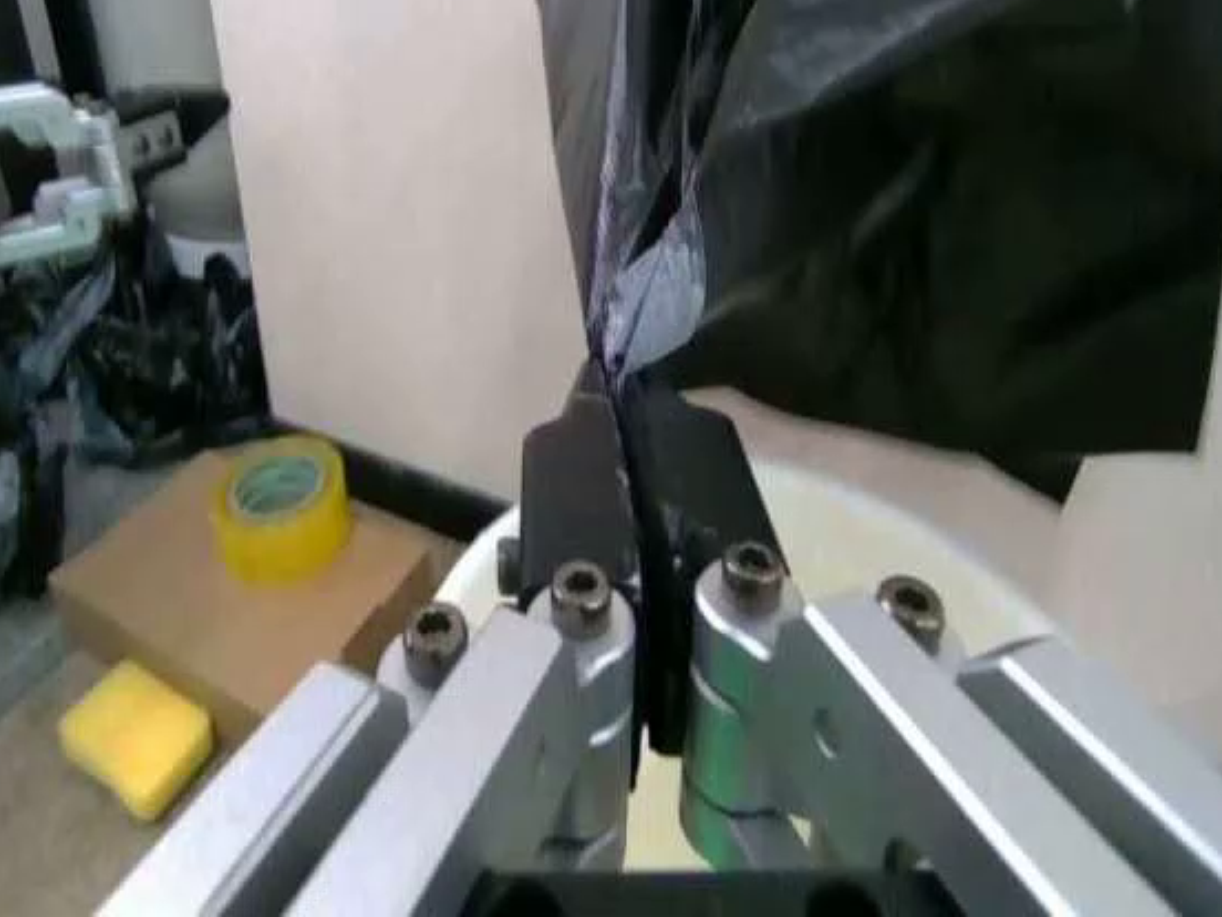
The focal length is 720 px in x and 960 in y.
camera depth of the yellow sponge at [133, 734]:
0.565 meters
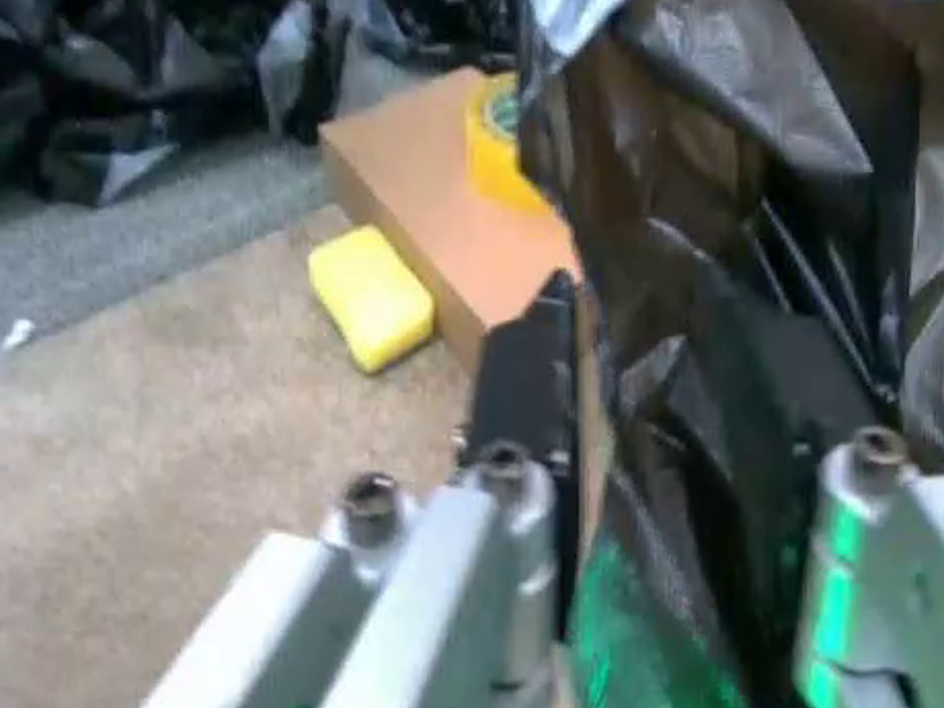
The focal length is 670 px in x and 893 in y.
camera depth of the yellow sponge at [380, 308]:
0.554 meters
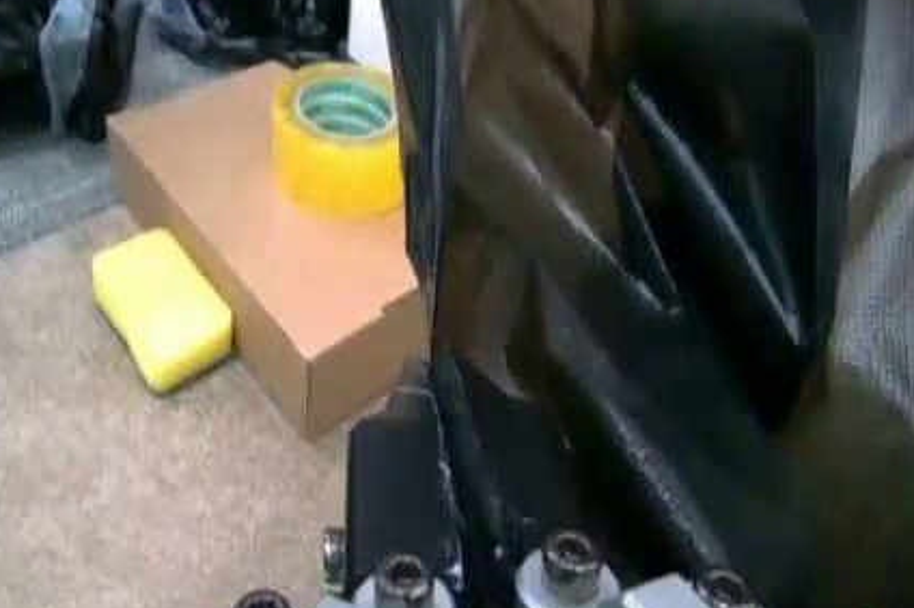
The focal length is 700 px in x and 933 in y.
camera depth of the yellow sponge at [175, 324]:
0.512 meters
